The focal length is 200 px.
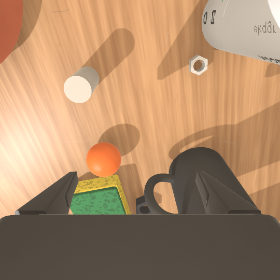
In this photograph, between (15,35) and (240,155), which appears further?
(240,155)

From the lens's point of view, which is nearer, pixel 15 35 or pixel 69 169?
pixel 15 35

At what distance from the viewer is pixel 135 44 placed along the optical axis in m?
0.195

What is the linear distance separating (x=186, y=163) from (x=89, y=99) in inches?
5.11

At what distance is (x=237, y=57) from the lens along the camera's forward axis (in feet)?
0.671

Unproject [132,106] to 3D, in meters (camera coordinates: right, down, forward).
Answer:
(-0.009, -0.037, 0.224)

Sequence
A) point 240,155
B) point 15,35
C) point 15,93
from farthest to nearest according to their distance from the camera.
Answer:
point 240,155
point 15,93
point 15,35

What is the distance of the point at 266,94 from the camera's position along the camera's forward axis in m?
0.224

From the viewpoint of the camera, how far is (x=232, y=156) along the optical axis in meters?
0.261

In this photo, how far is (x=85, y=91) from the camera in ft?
0.556

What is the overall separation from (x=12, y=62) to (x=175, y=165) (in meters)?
0.208

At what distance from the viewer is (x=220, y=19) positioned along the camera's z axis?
0.145 meters

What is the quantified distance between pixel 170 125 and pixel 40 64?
0.495 feet

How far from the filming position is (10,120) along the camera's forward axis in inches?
8.96

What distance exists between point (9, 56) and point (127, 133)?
0.465ft

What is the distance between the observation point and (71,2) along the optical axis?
17.7 centimetres

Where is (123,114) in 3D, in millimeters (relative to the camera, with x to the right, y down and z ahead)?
(-19, -29, 229)
